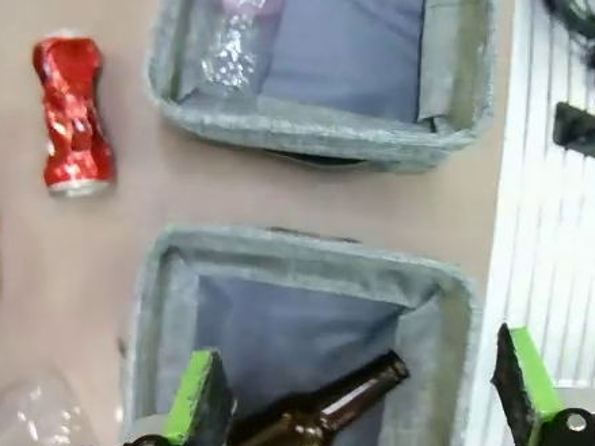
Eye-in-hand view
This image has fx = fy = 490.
### From the camera's point of view, is point <476, 39> more than 400 millimeters away?
no

### From the camera's point of view, is point <185, 262> more than 200 millimeters away?
yes

### From the camera's point of view, is point <29, 153> more than 600 millimeters away?
no

### From the camera's point of view, is point <510, 311> more than 340 millimeters away?
yes

### From the camera's point of view, is point <517, 254> more than 840 millimeters away?
no

### From the camera's point of view, is point <372, 419> more than 200 millimeters away?
yes

